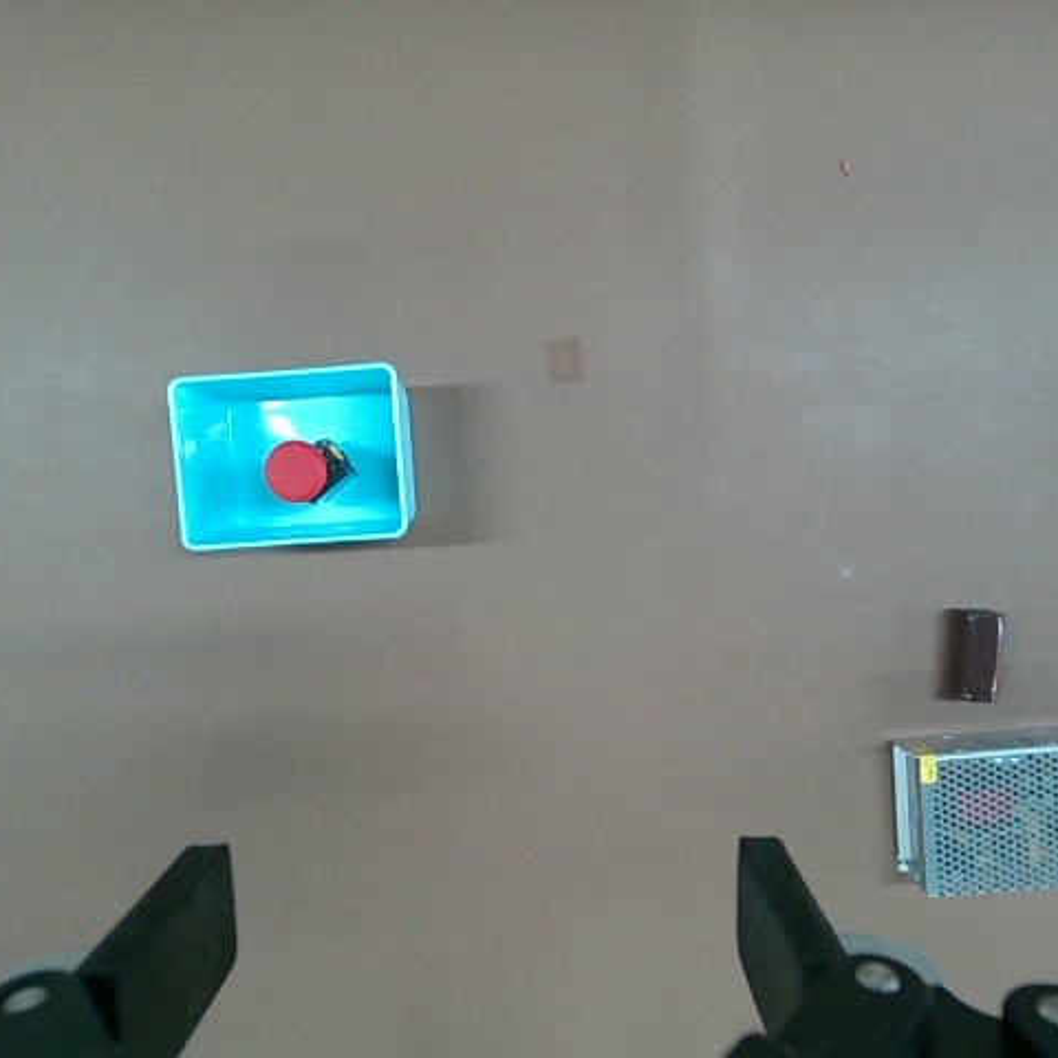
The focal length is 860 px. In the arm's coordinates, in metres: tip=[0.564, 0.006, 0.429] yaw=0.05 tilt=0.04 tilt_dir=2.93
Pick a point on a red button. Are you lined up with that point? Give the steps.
Red button: at (296, 472)
Where the gripper would land: (557, 578)
Gap right in the image ≈ -0.156 m
Gap up in the image ≈ 0.078 m
Image right, in the arm's axes = (cos(yaw), sin(yaw)) = (cos(0.05), sin(0.05)) = (0.999, 0.050)
Image up, in the arm's axes = (-sin(yaw), cos(yaw)) = (-0.050, 0.999)
Move = gap right × image right + gap up × image up = -0.156 × (0.999, 0.050) + 0.078 × (-0.050, 0.999) = (-0.160, 0.070) m
Target = tip + move = (0.564, 0.006) + (-0.160, 0.070) = (0.404, 0.076) m
Distance to move = √((-0.160)² + 0.070²) = 0.175 m
Lined up (within 0.02 m)? 0.175 ≥ 0.02, so no
